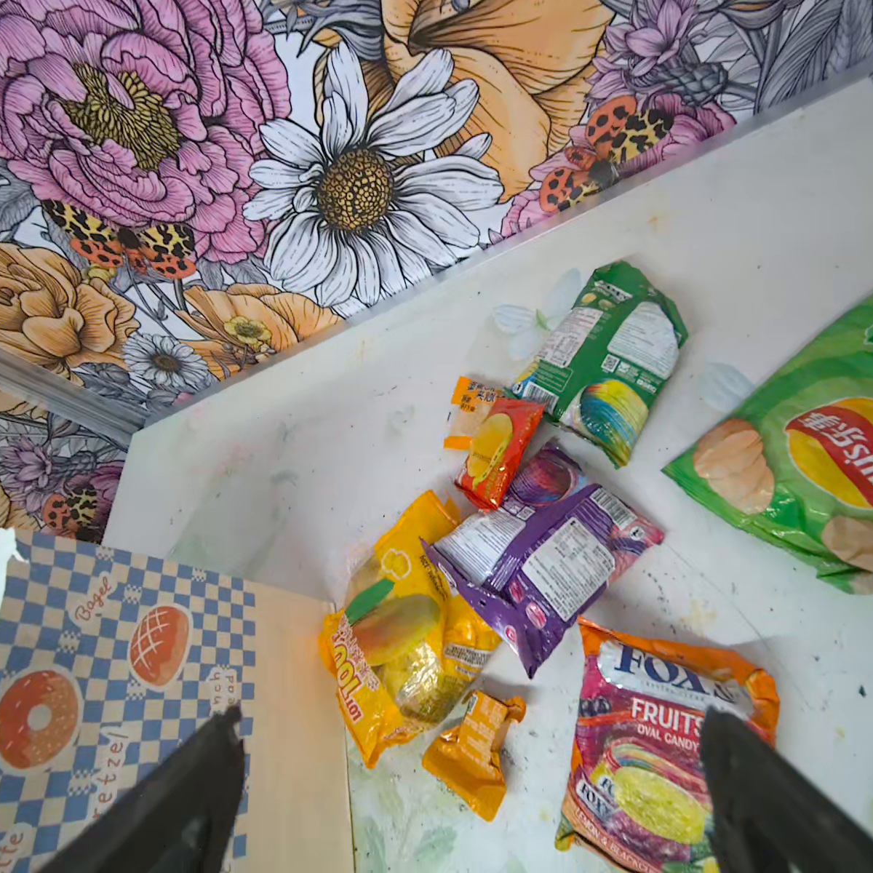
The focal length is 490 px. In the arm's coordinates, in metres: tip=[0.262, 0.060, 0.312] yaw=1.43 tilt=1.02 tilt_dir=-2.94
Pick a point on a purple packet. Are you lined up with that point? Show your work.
Purple packet: pixel (529, 561)
Where the gripper would land if lowered vertically: (676, 727)
Offset right in the picture ≈ -0.077 m
Offset up in the picture ≈ 0.104 m
Picture right, in the arm's axes = (cos(yaw), sin(yaw)) = (cos(1.43), sin(1.43)) = (0.140, 0.990)
Picture up, in the arm's axes = (-sin(yaw), cos(yaw)) = (-0.990, 0.140)
Move = offset right × picture right + offset up × picture up = -0.077 × (0.140, 0.990) + 0.104 × (-0.990, 0.140) = (-0.114, -0.062) m
New position = tip + move = (0.262, 0.060) + (-0.114, -0.062) = (0.148, -0.002) m
Length of the move = √((-0.114)² + (-0.062)²) = 0.130 m
Lined up (within 0.02 m)? 0.130 ≥ 0.02, so no
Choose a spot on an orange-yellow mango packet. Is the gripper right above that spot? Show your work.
Orange-yellow mango packet: pixel (462, 762)
Where the gripper would land if lowered vertically: (676, 727)
Offset right in the picture ≈ -0.160 m
Offset up in the picture ≈ -0.022 m
Picture right, in the arm's axes = (cos(yaw), sin(yaw)) = (cos(1.43), sin(1.43)) = (0.140, 0.990)
Picture up, in the arm's axes = (-sin(yaw), cos(yaw)) = (-0.990, 0.140)
Move = offset right × picture right + offset up × picture up = -0.160 × (0.140, 0.990) + (-0.022) × (-0.990, 0.140) = (-0.001, -0.161) m
New position = tip + move = (0.262, 0.060) + (-0.001, -0.161) = (0.261, -0.101) m
Length of the move = √((-0.001)² + (-0.161)²) = 0.161 m
Lined up (within 0.02 m)? 0.161 ≥ 0.02, so no
